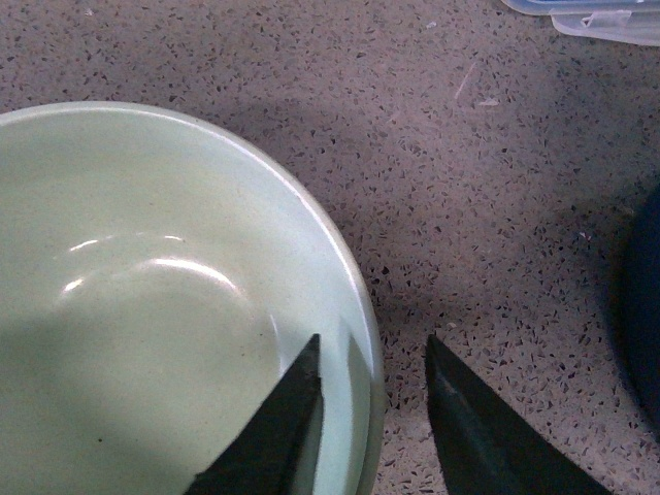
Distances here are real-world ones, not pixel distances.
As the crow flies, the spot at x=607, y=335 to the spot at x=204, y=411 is 13.4 cm.
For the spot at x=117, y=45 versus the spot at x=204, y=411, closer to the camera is the spot at x=204, y=411.
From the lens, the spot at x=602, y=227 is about 14.6 cm away.
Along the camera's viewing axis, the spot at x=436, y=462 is 12.5 cm out.
